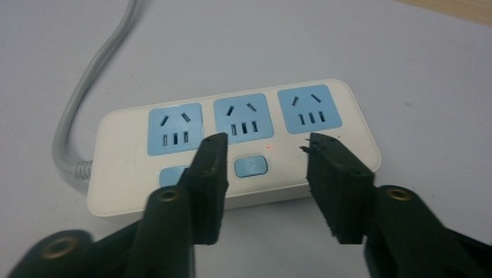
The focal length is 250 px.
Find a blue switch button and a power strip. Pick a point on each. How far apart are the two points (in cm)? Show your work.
Blue switch button: at (250, 167), depth ≈ 14.1 cm
Power strip: at (128, 174), depth ≈ 14.3 cm
Difference in the image plane ≈ 6.9 cm
Depth difference = 14.3 − 14.1 = 0.2 cm
Distance = √(difference in the image plane² + depth difference²) = √(6.9² + 0.2²) = 6.9 cm
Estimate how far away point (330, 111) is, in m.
0.156
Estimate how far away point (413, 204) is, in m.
0.065
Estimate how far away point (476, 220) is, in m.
0.150
